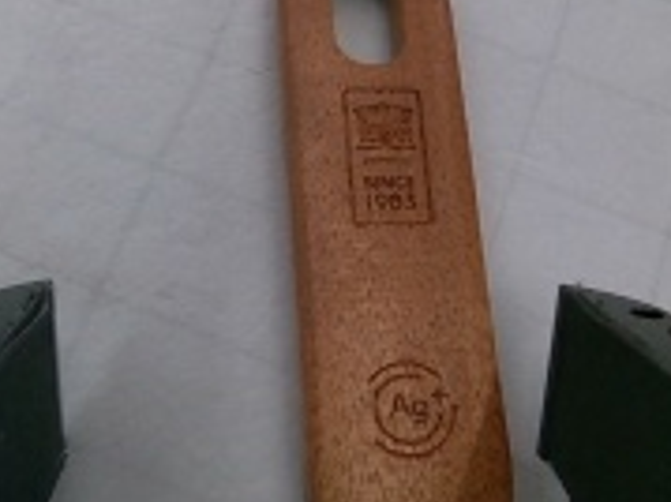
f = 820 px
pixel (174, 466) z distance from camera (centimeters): 10.2
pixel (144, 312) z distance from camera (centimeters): 10.8
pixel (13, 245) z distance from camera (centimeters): 10.8
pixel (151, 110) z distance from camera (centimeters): 11.8
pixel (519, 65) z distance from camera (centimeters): 13.1
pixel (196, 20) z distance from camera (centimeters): 12.4
